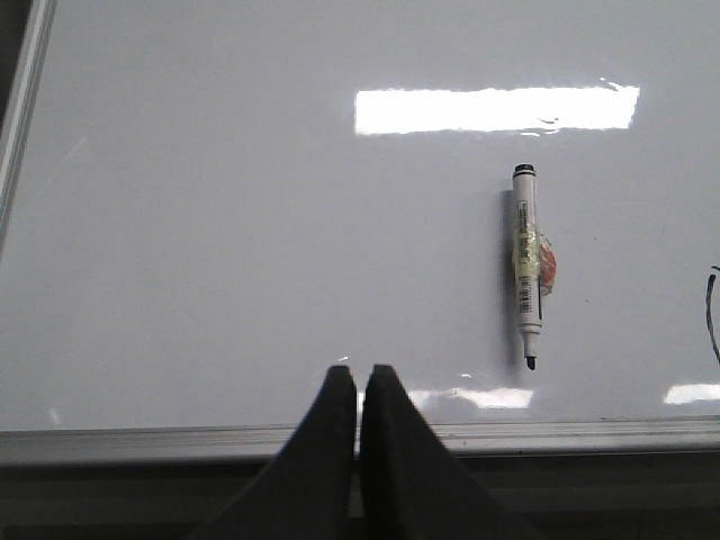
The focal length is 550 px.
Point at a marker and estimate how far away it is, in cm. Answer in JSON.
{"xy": [525, 239], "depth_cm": 35.7}
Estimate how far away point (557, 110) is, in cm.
42.2
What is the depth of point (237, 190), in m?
0.38
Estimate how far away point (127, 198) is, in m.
0.37
